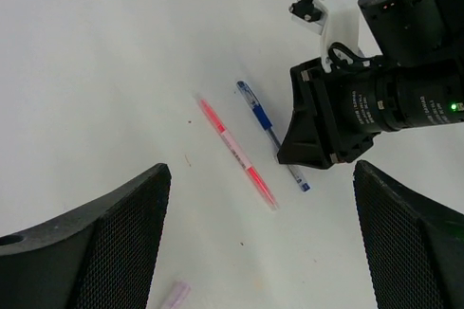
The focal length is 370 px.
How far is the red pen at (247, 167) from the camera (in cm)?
41.1
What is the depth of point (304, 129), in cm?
36.5
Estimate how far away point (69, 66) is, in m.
0.370
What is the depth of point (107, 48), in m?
0.399
